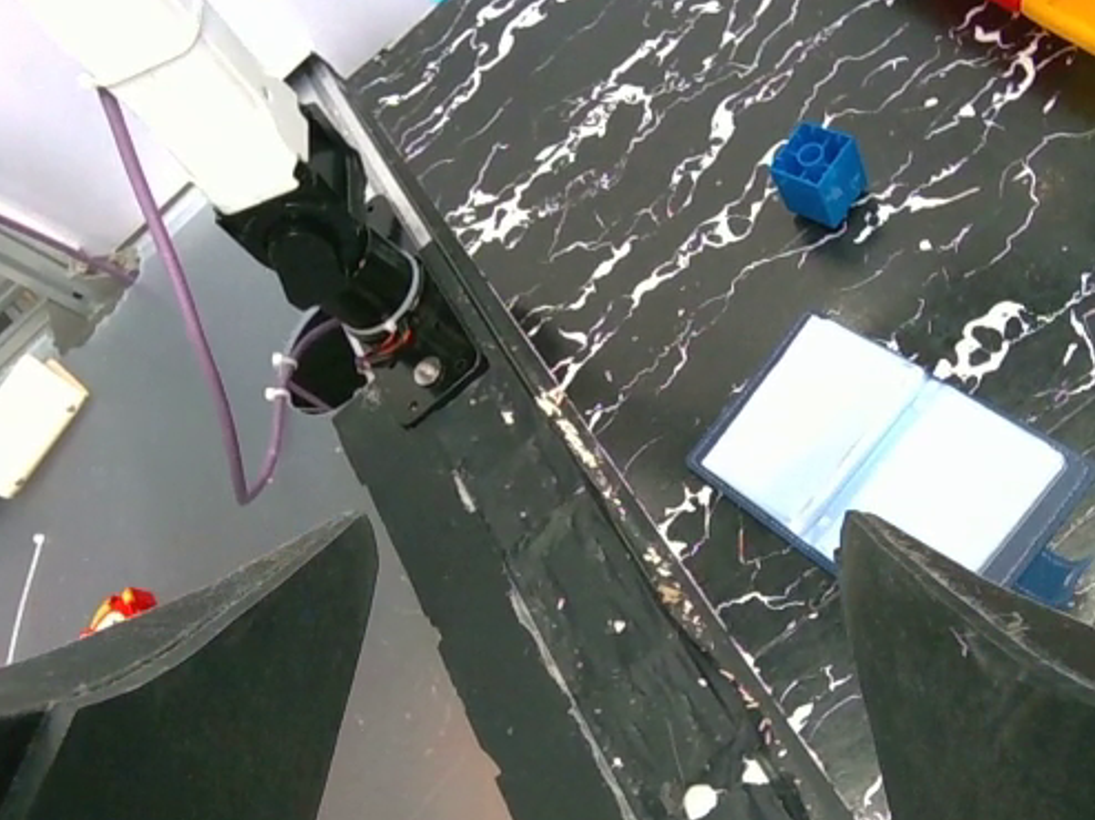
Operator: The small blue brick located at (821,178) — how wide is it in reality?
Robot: About 0.049 meters
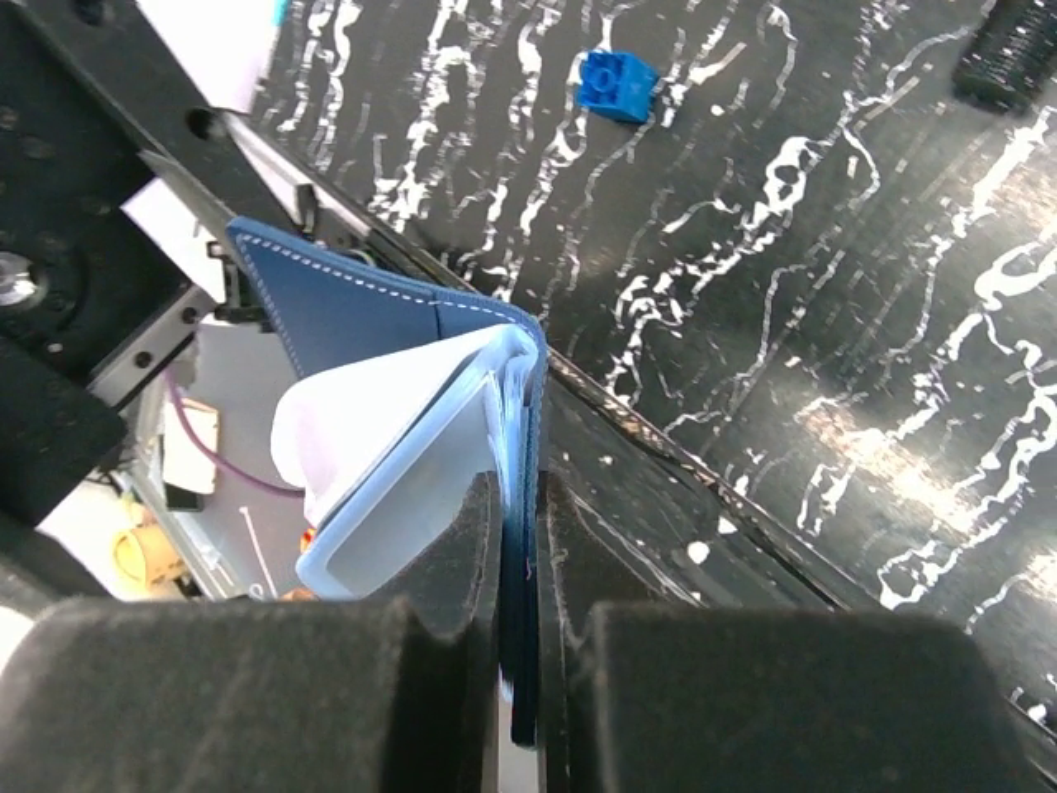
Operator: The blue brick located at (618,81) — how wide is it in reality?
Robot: About 0.045 meters
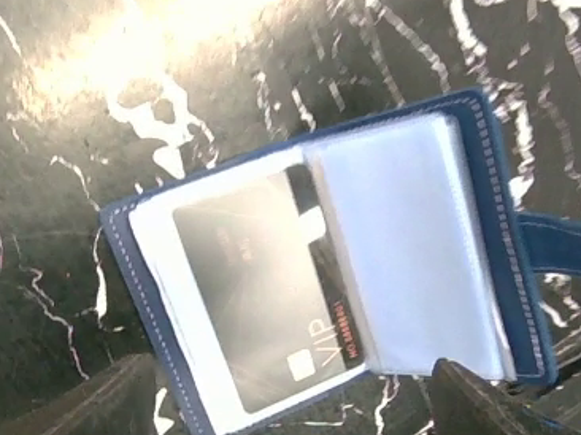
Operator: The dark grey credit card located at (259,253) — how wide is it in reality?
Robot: About 0.053 meters
